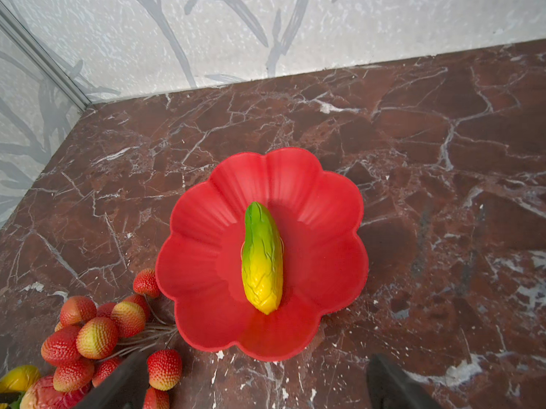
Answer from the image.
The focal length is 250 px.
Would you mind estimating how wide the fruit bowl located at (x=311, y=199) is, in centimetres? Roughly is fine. 25 centimetres
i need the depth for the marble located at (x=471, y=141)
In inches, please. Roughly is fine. 13 inches
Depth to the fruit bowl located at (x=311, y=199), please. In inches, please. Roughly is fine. 13 inches
